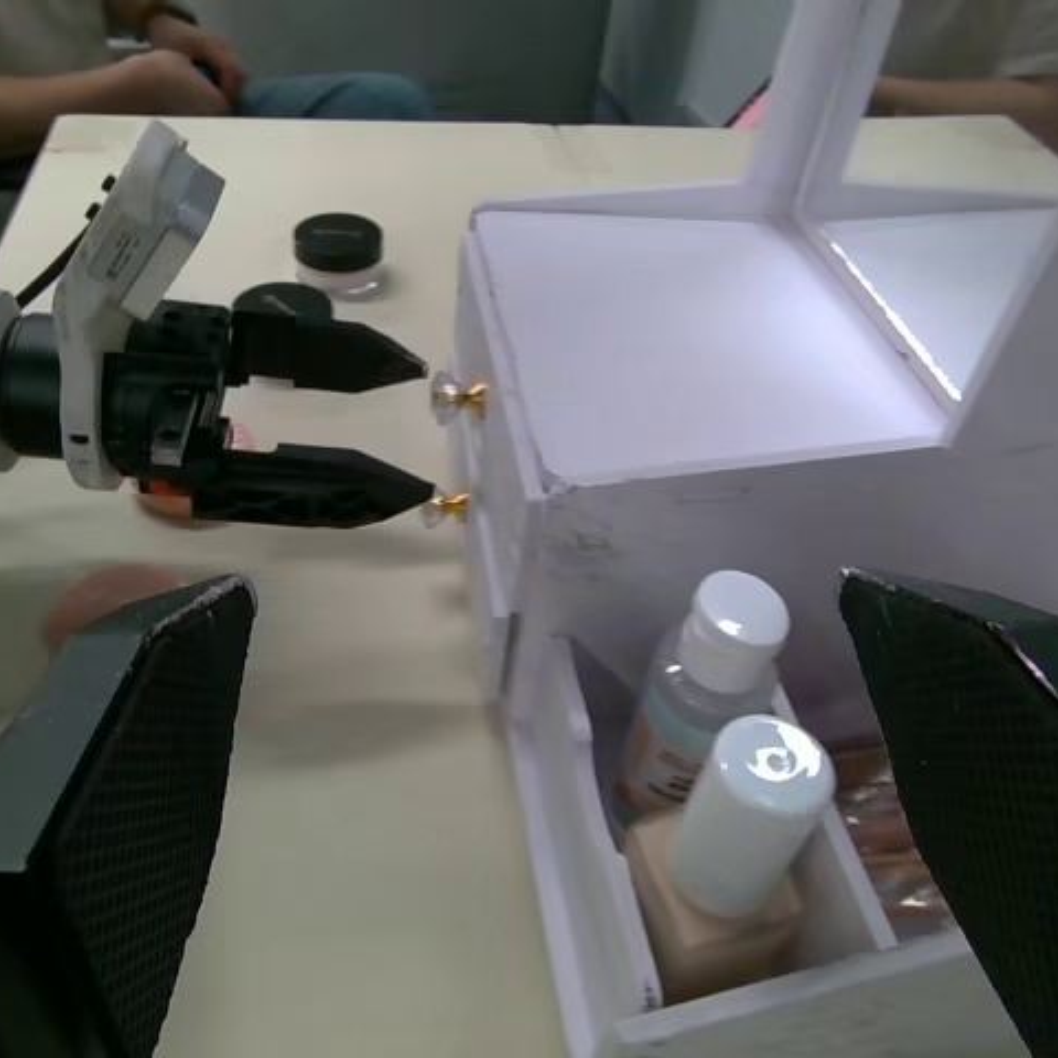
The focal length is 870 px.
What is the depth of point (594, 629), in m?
0.257
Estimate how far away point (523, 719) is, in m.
0.288
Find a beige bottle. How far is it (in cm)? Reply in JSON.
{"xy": [708, 860], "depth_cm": 18.4}
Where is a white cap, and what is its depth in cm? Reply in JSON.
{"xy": [763, 792], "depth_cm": 17.0}
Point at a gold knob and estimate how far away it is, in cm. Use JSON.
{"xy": [455, 391], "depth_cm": 32.5}
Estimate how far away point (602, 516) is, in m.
0.229
